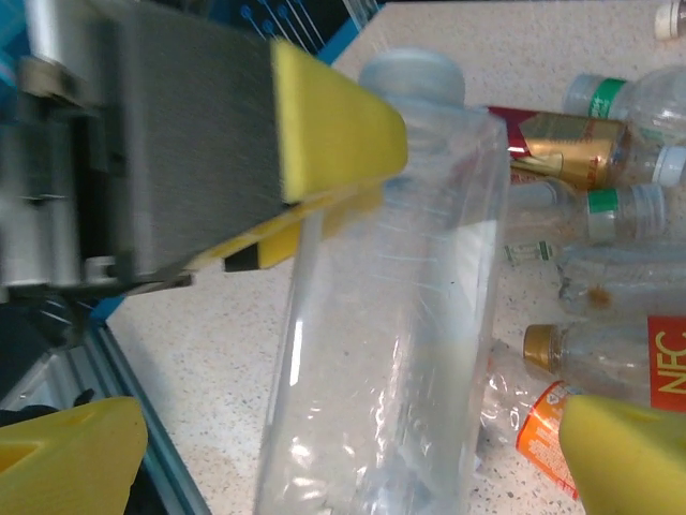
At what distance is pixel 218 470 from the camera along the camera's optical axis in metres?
0.40

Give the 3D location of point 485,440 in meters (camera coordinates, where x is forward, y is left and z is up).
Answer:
(0.312, -0.105, -0.134)

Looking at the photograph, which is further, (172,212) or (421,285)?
(421,285)

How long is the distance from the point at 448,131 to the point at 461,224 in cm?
2.9

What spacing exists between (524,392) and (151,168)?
0.26 m

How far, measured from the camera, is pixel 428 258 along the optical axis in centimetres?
12.4

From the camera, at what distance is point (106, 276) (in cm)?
9.7

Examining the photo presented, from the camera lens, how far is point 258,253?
0.582ft

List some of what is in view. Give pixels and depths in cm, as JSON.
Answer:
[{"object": "grey housing", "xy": [181, 140], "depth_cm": 9.0}]

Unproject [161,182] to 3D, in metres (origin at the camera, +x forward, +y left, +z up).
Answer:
(0.090, 0.039, 0.017)

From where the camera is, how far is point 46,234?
0.10 m

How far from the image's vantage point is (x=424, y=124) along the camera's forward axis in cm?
12.6

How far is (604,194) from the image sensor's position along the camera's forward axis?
31.6cm

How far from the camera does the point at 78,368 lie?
59.6cm

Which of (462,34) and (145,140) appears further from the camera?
(462,34)

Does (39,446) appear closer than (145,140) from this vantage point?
Yes

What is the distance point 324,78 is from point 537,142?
0.31 meters

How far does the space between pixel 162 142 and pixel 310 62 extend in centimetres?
3.7
